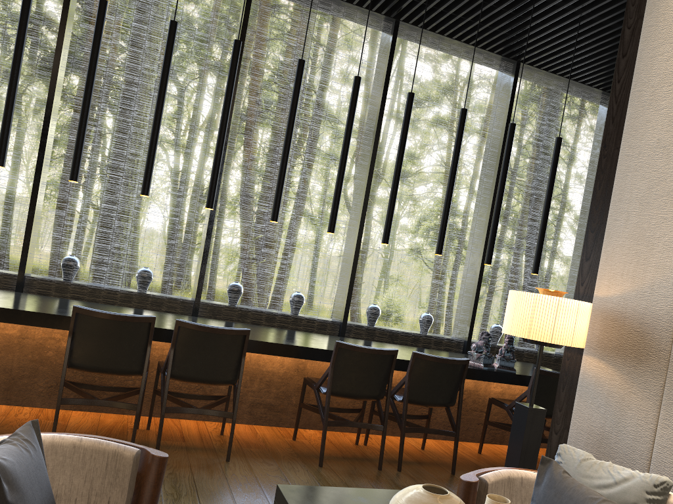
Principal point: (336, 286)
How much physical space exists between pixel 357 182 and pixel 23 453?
15.7ft

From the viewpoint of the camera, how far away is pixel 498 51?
6.31 meters

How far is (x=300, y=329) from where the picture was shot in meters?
5.89

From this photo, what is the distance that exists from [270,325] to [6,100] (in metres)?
2.96

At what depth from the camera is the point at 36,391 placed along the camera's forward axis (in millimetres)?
3994

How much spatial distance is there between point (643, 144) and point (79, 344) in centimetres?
316

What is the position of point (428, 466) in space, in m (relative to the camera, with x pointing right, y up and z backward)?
(0.67, -1.31, -4.21)

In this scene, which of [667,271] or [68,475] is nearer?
[68,475]

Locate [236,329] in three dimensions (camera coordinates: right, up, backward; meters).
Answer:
(-0.62, -0.26, -3.60)

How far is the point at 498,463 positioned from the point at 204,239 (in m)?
3.27

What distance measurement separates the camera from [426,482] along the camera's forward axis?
3865 millimetres

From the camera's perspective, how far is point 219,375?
12.0 feet

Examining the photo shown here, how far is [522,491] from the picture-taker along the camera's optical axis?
236 centimetres

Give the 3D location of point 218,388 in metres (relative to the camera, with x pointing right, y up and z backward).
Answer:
(-0.89, -0.77, -4.40)

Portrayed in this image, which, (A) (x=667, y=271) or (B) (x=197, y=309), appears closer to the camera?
(A) (x=667, y=271)

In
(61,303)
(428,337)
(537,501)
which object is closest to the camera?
(537,501)

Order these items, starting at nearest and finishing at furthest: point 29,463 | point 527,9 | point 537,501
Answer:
1. point 29,463
2. point 537,501
3. point 527,9

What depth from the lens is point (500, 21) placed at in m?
5.65

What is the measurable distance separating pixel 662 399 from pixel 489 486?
2.71 feet

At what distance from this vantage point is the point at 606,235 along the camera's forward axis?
112 inches

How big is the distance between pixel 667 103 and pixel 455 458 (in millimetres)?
2631

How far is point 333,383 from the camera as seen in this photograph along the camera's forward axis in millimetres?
3919
